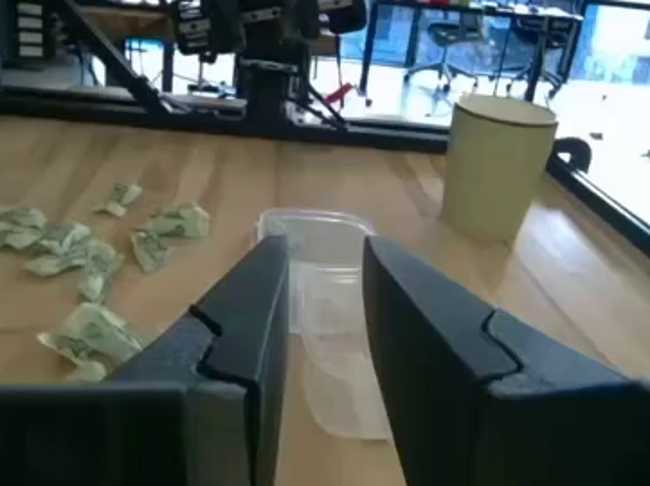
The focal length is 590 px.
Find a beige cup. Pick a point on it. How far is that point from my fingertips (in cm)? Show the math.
Where the fingertips would meet: pixel (339, 267), depth ≈ 10.9 cm
Beige cup: pixel (505, 126), depth ≈ 52.7 cm
Forward = object depth - fingertip depth = 52.7 - 10.9 = 41.8 cm
Right of the fingertips ≈ 18.9 cm
Down from the fingertips ≈ -5.5 cm
Straight-line distance = √(forward² + right² + down²) = √(41.8² + 18.9² + (-5.5)²) = 46.2 cm
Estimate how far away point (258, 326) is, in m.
0.070
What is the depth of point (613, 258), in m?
0.536
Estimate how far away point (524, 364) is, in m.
0.063
